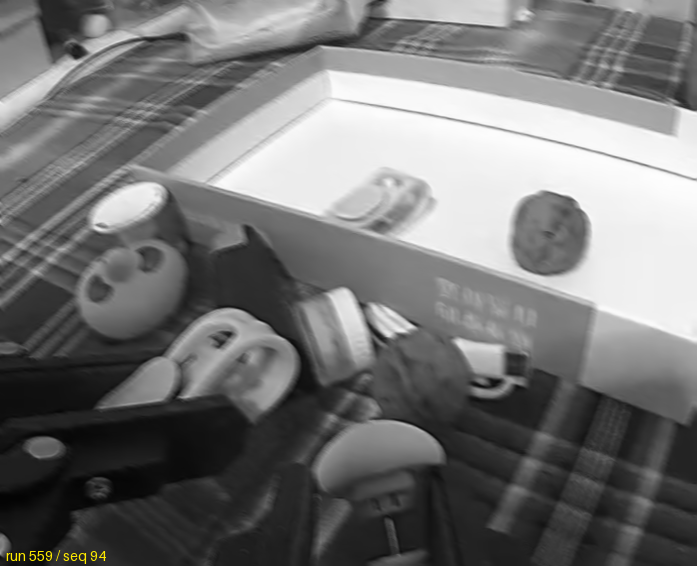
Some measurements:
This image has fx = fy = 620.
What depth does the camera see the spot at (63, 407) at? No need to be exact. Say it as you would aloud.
Five inches
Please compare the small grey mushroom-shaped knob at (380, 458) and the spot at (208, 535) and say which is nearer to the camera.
The small grey mushroom-shaped knob at (380, 458)
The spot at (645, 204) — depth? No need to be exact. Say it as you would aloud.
Ten inches
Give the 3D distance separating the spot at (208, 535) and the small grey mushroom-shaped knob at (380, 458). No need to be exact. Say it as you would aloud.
Three inches
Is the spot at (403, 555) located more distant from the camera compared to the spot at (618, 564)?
No
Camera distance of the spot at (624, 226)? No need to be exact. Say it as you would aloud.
Nine inches
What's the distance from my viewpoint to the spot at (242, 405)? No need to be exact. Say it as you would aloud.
Six inches
